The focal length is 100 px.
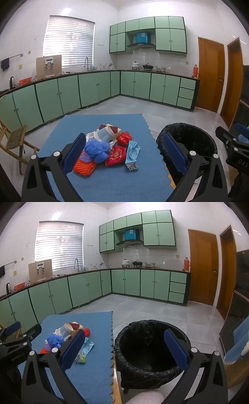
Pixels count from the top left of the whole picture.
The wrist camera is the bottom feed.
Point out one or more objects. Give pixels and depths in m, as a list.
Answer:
- paper cup (67, 328): 0.353 m
- black-lined bin (149, 351): 0.518 m

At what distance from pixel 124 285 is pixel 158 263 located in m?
1.117

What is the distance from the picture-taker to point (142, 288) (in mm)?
2302

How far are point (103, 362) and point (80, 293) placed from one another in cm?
192.9

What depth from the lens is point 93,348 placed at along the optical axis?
1.200 ft

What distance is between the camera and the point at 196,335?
38.93 inches

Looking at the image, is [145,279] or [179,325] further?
[145,279]

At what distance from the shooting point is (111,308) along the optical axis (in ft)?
6.337

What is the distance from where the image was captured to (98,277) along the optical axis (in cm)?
228.5

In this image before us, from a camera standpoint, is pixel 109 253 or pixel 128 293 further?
pixel 109 253

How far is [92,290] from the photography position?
219.9cm

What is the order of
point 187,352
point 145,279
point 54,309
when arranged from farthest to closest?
point 145,279 → point 54,309 → point 187,352

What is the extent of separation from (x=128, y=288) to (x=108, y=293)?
0.659 m

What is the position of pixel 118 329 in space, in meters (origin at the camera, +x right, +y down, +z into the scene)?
(-0.089, 0.357, 1.296)

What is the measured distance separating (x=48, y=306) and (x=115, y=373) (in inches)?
69.85

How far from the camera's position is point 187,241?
1647 millimetres

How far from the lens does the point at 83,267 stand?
7.735 feet

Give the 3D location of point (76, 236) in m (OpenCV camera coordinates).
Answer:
(-1.316, -1.820, 1.858)
